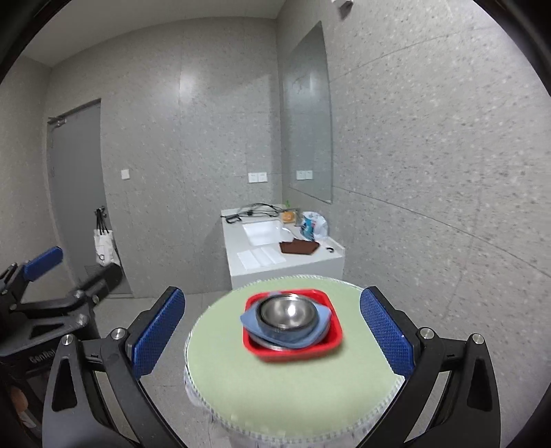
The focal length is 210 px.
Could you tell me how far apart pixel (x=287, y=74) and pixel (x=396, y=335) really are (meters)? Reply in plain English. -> Roughly 1.97m.
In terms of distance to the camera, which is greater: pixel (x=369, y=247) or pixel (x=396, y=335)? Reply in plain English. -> My answer is pixel (x=369, y=247).
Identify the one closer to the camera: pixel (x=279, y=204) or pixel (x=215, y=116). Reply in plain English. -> Pixel (x=215, y=116) is closer to the camera.
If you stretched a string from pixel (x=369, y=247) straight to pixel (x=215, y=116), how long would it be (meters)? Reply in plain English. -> Approximately 1.66m.
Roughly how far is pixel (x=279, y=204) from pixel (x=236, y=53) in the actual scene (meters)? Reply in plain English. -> They're about 1.62m apart.
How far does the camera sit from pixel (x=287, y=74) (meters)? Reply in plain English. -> I'd say 1.47m.
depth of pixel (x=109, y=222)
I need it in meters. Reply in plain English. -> The camera is 1.69m from pixel (x=109, y=222).
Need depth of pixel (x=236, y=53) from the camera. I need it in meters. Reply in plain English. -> About 1.50m.
